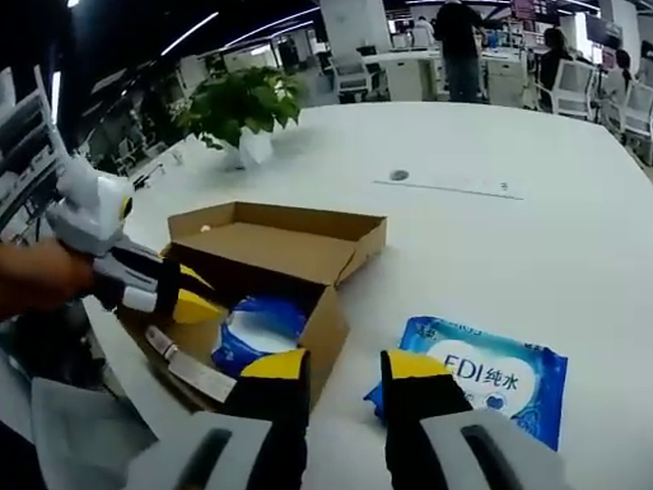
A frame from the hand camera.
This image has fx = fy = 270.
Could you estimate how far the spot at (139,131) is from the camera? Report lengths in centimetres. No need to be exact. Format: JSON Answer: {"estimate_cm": 457}
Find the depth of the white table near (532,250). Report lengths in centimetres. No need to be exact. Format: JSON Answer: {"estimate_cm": 30}
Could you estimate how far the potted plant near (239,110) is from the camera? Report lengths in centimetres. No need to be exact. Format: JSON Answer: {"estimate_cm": 60}
